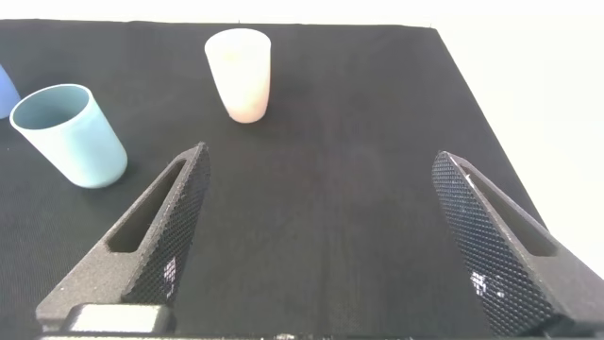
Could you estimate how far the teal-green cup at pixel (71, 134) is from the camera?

The camera is 292 mm from the teal-green cup at pixel (71, 134).

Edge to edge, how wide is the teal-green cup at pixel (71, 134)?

Just about 74 mm.

